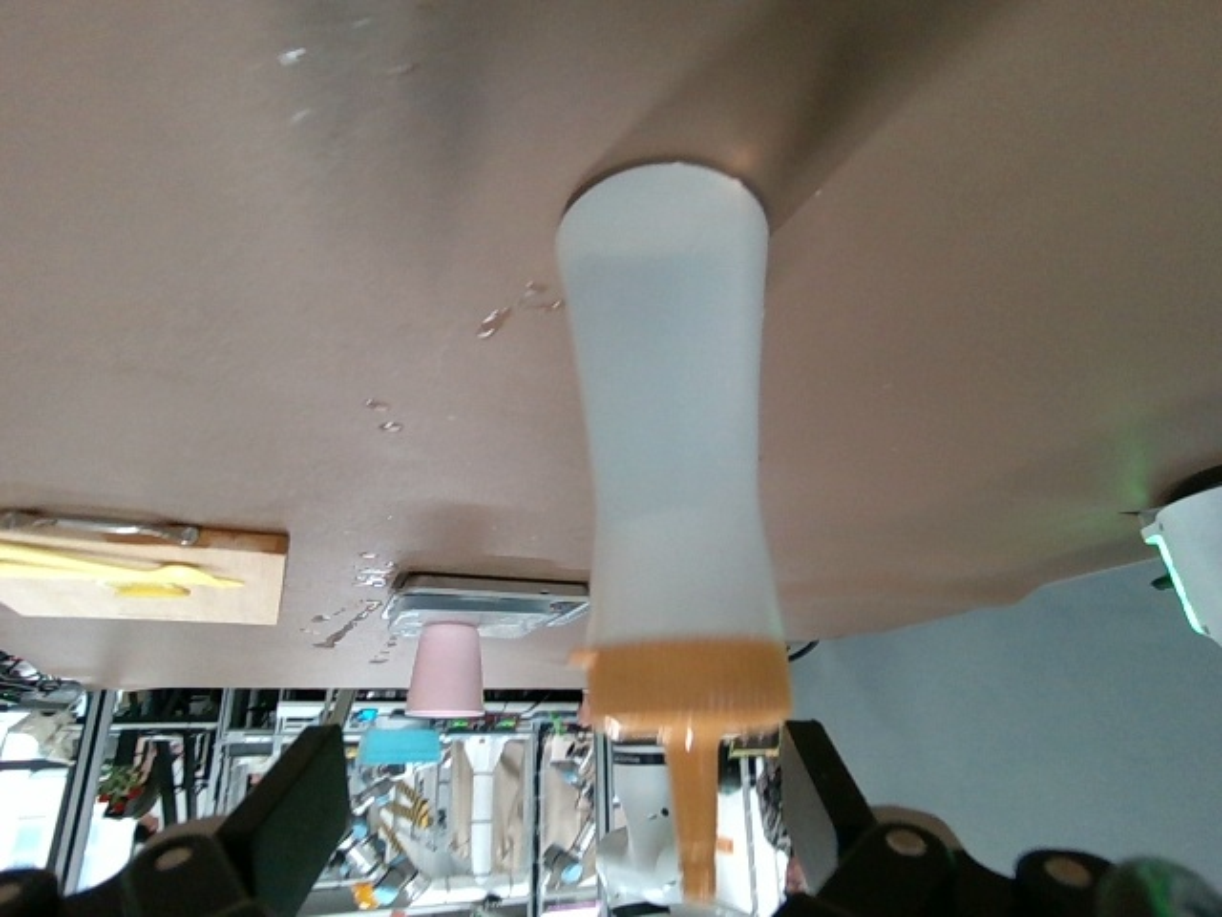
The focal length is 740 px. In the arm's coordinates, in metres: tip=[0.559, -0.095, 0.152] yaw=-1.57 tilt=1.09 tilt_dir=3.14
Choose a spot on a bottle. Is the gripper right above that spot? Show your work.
Bottle: pixel (673, 497)
Spot straight below the gripper: (572, 166)
Gap right in the image ≈ 0.027 m
Gap up in the image ≈ -0.008 m
Image right, in the arm's axes = (cos(yaw), sin(yaw)) = (cos(-1.57), sin(-1.57)) = (0.001, -1.000)
Image up, in the arm's axes = (-sin(yaw), cos(yaw)) = (1.000, 0.001)
Move = gap right * image right + gap up * image up = 0.027 * (0.001, -1.000) + (-0.008) * (1.000, 0.001) = (-0.008, -0.027) m
New position = tip + move = (0.559, -0.095) + (-0.008, -0.027) = (0.551, -0.122) m
Length of the move = sqrt((-0.008)^2 + (-0.027)^2) = 0.028 m
Lined up (within 0.02 m)? 0.028 >= 0.02, so no
